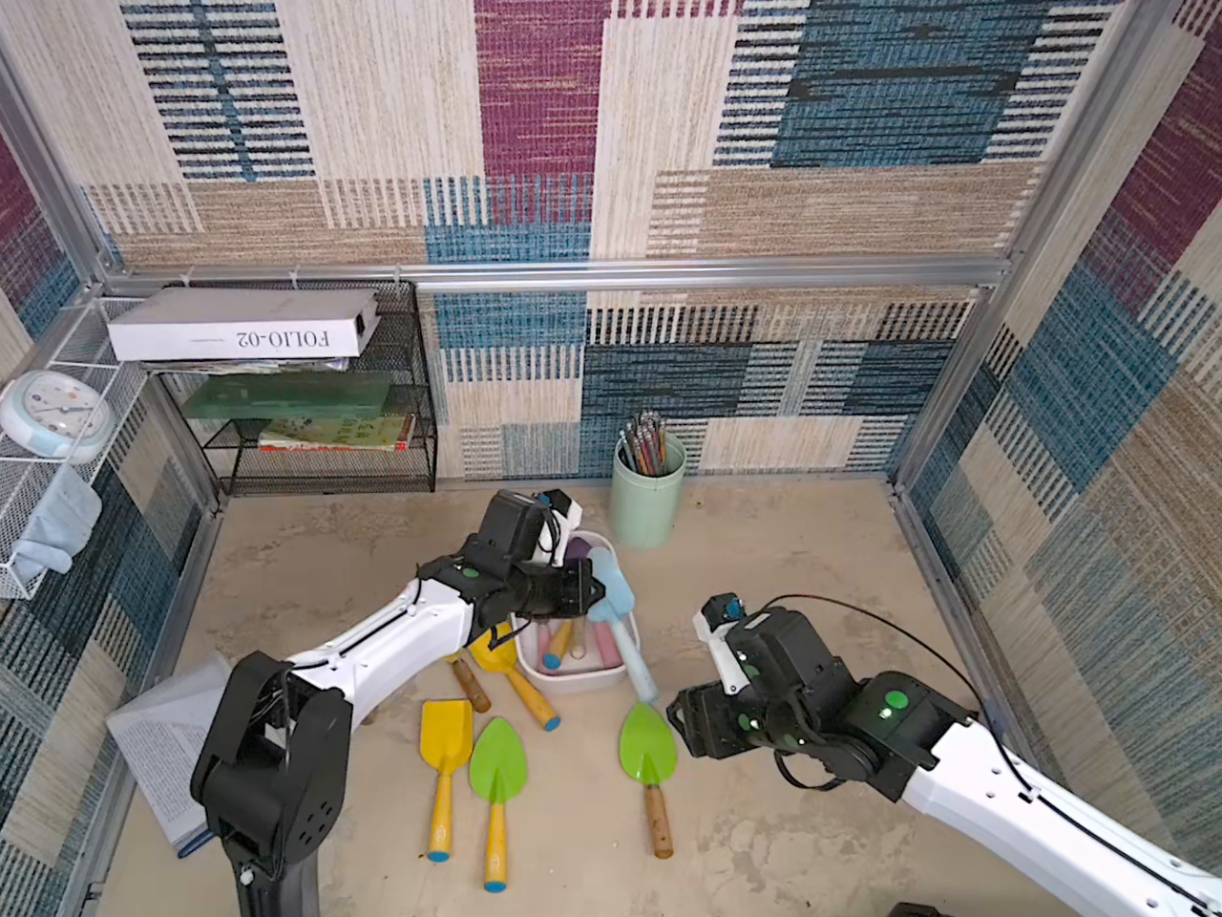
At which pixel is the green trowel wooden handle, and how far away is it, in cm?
(646, 750), 93.2 cm
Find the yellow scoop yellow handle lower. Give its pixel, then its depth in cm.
(446, 727), 93.5 cm
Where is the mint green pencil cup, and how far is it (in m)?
(642, 506), 1.090 m
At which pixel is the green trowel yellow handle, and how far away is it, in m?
(498, 766), 0.918 m
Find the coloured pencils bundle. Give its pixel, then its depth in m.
(643, 437), 1.047 m
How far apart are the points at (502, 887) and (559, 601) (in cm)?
32.7
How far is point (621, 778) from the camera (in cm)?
90.8
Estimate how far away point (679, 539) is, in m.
1.16
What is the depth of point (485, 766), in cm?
91.5
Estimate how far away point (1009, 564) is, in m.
1.01
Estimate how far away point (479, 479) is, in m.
1.26
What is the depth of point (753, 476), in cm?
127.2
